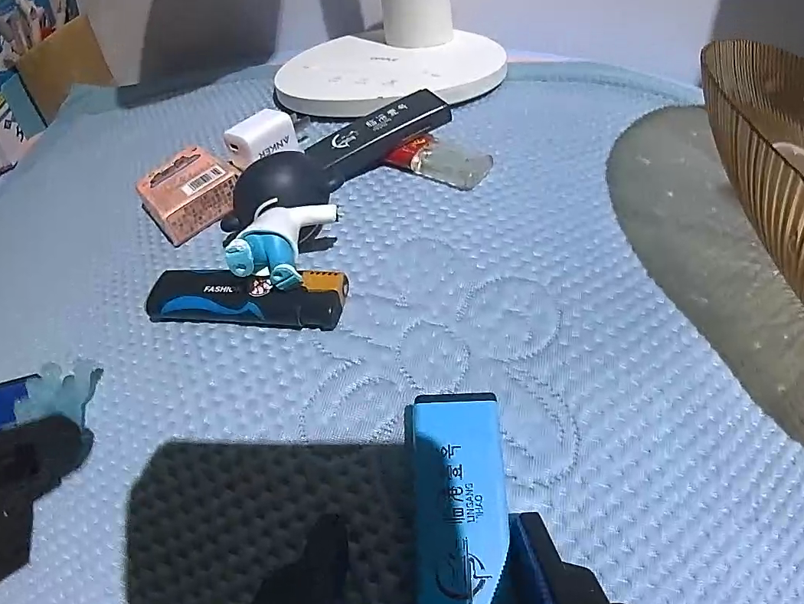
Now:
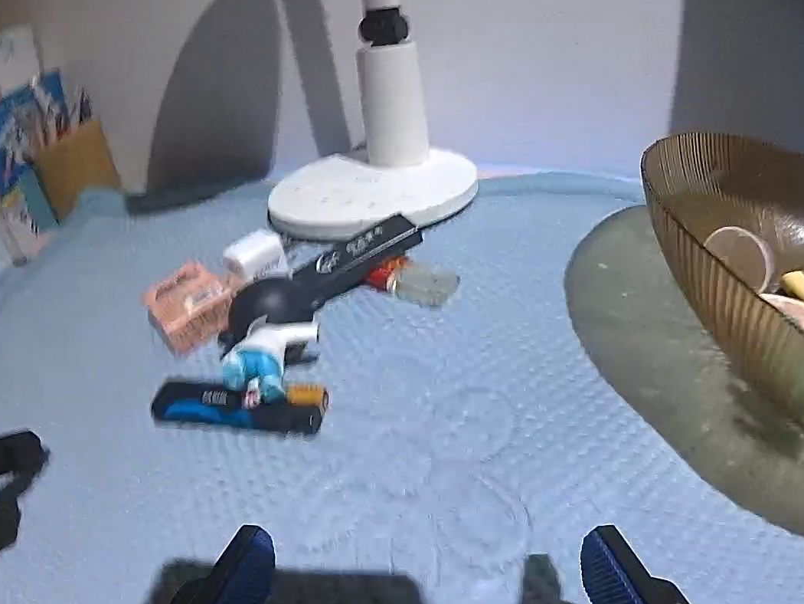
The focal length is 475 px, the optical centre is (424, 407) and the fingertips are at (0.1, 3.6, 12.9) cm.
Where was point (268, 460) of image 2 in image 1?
[281, 355]
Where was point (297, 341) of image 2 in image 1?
[312, 223]
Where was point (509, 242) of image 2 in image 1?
[544, 128]
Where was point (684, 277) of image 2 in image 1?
[749, 182]
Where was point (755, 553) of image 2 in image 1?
[801, 486]
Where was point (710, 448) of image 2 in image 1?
[759, 367]
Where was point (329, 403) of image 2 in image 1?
[350, 291]
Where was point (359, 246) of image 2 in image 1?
[380, 121]
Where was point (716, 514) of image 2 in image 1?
[766, 441]
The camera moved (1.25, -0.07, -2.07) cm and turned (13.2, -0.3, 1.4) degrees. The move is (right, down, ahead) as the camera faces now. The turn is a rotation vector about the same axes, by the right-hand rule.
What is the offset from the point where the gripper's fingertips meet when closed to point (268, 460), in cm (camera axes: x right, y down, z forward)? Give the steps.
Same point in image 1: (281, 355)
Lens distortion: too large to triangulate
Estimated depth: about 18.2 cm
Right of the camera: about -6.2 cm
Down from the camera: about 2.1 cm
Offset = (right, down, depth) - fingertips = (-6.2, 2.1, 18.2) - (0.1, 3.6, 12.9) = (-6.3, -1.5, 5.3) cm
Between the fingers? no
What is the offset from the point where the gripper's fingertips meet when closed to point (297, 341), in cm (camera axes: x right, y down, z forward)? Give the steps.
Same point in image 1: (312, 223)
Lens distortion: too large to triangulate
Estimated depth: about 19.7 cm
Right of the camera = (x - centre x) * depth / focal length = (297 - 424) * 19.7 / 475 = -5.3 cm
Down from the camera = (y - centre y) * depth / focal length = (341 - 407) * 19.7 / 475 = -2.7 cm
Offset = (right, down, depth) - fingertips = (-5.3, -2.7, 19.7) - (0.1, 3.6, 12.9) = (-5.4, -6.3, 6.8) cm
Between the fingers? no
